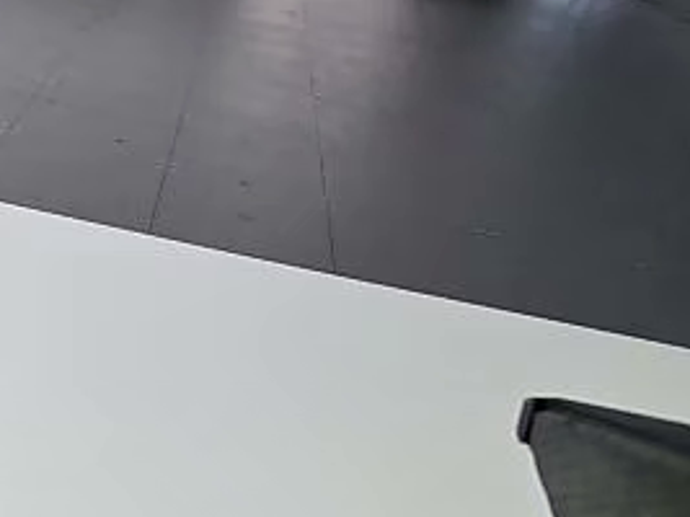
The camera is separated from point (x=329, y=505) by 13 inches.
Along the camera's viewing axis, point (x=373, y=445) is 14 inches out.
Between point (x=678, y=365) and point (x=345, y=505), the greater distance from the camera belongs to point (x=678, y=365).
